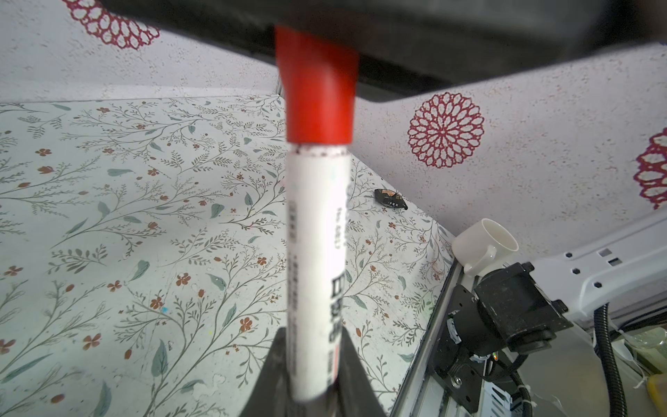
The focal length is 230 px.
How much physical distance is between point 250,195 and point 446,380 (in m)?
0.401

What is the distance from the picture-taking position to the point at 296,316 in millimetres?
62

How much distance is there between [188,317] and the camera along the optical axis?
270 mm

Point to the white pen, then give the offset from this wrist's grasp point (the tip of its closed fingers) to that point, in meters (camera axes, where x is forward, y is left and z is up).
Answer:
(316, 252), offset (-0.039, -0.001, 0.041)

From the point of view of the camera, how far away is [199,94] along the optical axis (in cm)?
63.3

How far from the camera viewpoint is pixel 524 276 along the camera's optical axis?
28.9 cm

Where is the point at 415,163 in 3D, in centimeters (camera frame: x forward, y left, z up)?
(64.3, -28.0, 10.9)

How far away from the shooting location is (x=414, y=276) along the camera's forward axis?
0.442m

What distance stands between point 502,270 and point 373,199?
0.298 meters

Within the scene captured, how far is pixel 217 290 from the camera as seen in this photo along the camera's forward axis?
0.992 ft

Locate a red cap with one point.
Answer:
(317, 90)

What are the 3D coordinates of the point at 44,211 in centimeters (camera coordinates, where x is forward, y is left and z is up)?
(29.4, 34.0, -0.7)

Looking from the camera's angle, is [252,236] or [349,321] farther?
[252,236]

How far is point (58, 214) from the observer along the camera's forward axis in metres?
0.297

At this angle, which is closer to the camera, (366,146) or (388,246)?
(388,246)

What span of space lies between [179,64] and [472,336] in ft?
2.623

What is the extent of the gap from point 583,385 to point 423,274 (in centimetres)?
30.4

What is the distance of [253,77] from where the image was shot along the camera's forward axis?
0.751m

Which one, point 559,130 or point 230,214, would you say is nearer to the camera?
point 230,214
